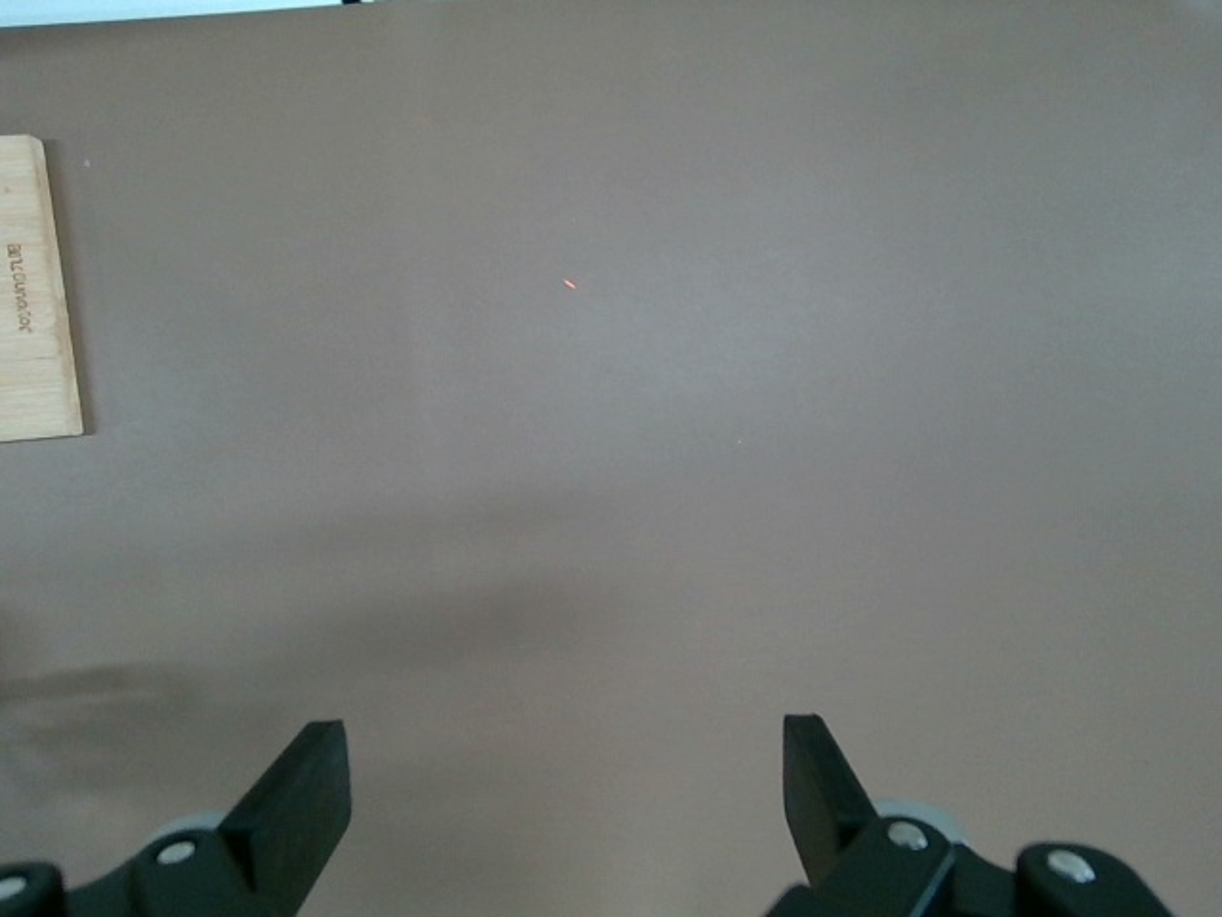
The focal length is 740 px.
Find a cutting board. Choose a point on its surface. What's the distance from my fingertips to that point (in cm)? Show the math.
Where the fingertips would meet: pixel (567, 730), depth ~ 16.4 cm
Cutting board: pixel (41, 402), depth ~ 59.9 cm
Forward = object depth - fingertip depth = 59.9 - 16.4 = 43.5 cm
Right of the fingertips ~ -46.0 cm
Down from the fingertips ~ -10.8 cm
Straight-line distance = sqrt(forward**2 + right**2 + down**2) = sqrt(43.5**2 + (-46.0)**2 + (-10.8)**2) = 64.2 cm
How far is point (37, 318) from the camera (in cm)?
59.3
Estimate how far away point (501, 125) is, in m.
0.611
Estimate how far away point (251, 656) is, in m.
0.635
